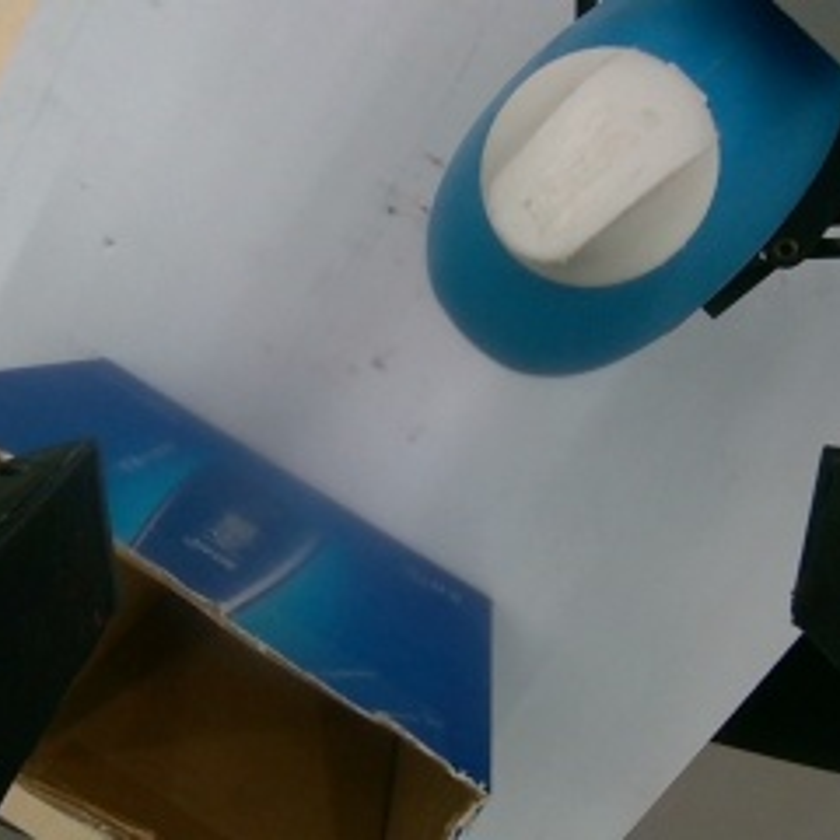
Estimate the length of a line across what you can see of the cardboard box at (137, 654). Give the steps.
Physical span ≈ 17.2 cm
Edge pixels: (48, 799), (258, 460)
Span in pixels = sqrt((258 - 48)^2 + (799 - 460)^2) = 399 px
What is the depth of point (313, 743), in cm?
37.1
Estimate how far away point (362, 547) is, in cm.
37.0
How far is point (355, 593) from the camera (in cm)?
32.0
